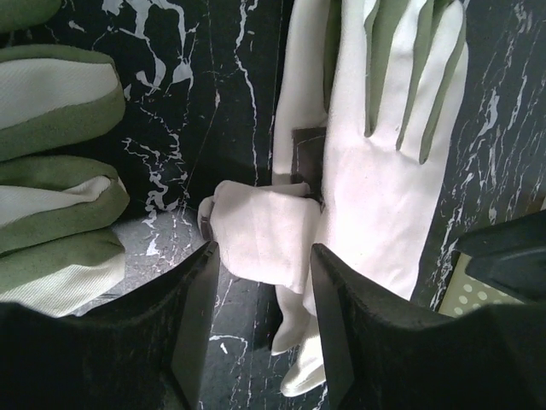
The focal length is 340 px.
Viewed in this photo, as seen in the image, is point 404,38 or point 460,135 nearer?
point 404,38

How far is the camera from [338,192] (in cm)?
17.9

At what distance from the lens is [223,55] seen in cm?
14.9

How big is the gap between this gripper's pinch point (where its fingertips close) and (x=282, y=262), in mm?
28

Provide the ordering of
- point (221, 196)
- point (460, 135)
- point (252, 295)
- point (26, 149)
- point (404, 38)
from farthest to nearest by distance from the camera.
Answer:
point (460, 135) > point (252, 295) > point (404, 38) > point (221, 196) > point (26, 149)

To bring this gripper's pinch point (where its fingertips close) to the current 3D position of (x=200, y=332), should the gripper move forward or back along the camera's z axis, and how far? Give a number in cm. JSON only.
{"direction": "back", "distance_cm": 4.2}

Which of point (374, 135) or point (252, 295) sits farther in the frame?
point (252, 295)

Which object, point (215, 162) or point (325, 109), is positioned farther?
point (325, 109)

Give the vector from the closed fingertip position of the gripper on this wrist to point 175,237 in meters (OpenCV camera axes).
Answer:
(-0.044, -0.004, 0.016)

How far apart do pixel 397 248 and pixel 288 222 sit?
0.370ft

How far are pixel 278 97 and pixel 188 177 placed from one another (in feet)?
0.203

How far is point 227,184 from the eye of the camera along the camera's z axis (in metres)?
0.157

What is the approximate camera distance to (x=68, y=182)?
12.0 centimetres

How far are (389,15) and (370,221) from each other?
0.389ft

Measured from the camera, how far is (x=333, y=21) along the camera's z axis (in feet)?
0.559

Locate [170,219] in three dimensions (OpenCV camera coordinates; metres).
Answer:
(-0.046, 0.006, 0.161)

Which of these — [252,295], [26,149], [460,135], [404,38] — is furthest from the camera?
[460,135]

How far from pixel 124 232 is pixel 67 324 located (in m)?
0.115

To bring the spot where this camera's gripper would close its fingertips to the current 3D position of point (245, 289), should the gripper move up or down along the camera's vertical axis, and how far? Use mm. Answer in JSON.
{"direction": "down", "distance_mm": 31}

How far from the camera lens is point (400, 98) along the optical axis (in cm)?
19.0

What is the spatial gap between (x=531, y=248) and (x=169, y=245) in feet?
0.649

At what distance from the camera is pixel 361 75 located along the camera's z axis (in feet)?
0.535

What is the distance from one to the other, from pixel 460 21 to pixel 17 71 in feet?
0.716

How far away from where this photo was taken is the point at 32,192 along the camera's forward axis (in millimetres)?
114

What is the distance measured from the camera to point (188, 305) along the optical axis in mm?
94

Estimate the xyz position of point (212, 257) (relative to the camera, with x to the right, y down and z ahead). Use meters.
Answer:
(-0.021, 0.019, 0.130)

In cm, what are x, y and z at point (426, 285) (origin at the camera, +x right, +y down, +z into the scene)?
(17.0, 8.3, 35.4)
